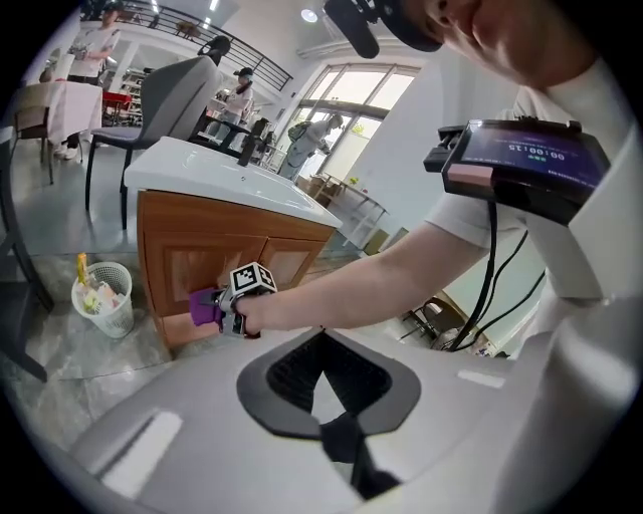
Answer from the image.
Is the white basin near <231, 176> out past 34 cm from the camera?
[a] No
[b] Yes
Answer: [b] Yes
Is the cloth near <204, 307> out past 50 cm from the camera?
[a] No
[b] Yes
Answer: [a] No
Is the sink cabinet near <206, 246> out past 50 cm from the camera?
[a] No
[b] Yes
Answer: [a] No
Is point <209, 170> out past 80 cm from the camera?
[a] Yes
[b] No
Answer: [b] No
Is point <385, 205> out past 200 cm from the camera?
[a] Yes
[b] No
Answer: [a] Yes
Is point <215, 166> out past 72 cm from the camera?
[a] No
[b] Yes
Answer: [a] No
